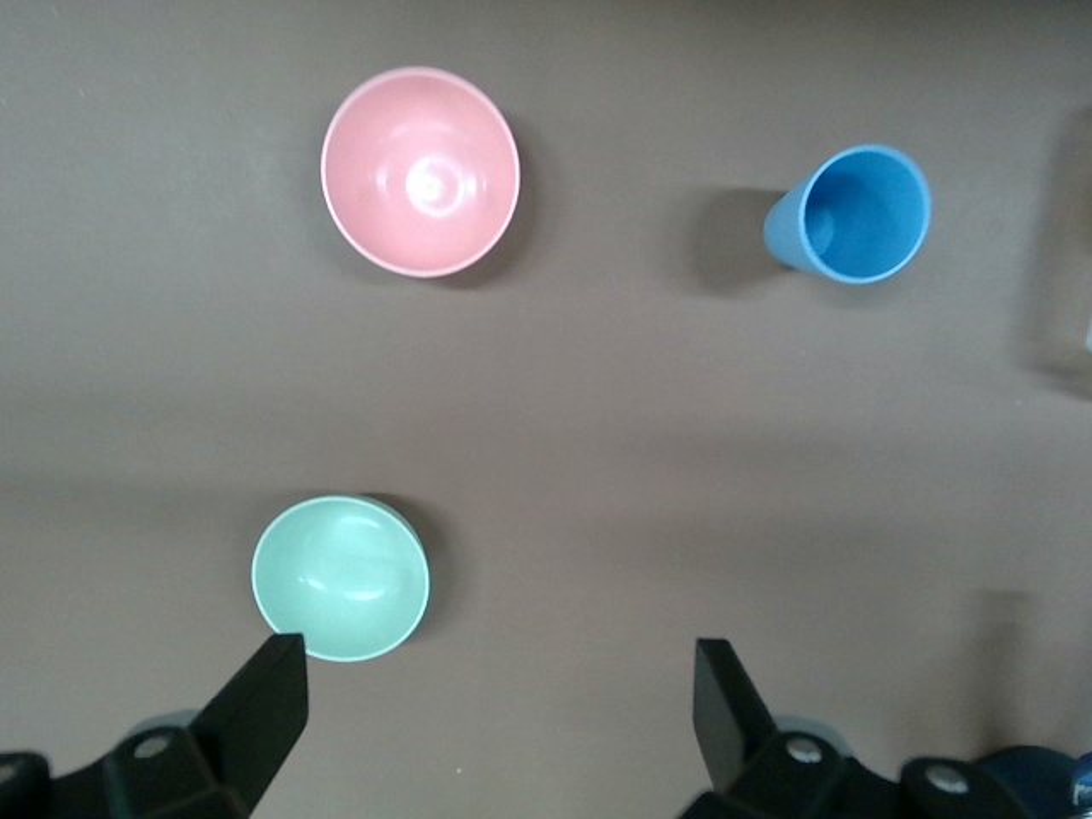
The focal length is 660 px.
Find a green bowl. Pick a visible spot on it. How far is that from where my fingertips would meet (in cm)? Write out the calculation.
Where the fingertips would meet: pixel (506, 652), depth ≈ 16.4 cm
Green bowl: pixel (338, 572), depth ≈ 55.0 cm
Ahead = object depth − fingertip depth = 55.0 − 16.4 = 38.6 cm
Right of the fingertips ≈ -16.6 cm
Down from the fingertips ≈ 7.4 cm
Total distance = √(ahead² + right² + down²) = √(38.6² + (-16.6)² + 7.4²) = 42.7 cm
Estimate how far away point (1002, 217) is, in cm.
51.4
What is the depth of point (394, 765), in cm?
59.2
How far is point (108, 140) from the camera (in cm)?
49.2
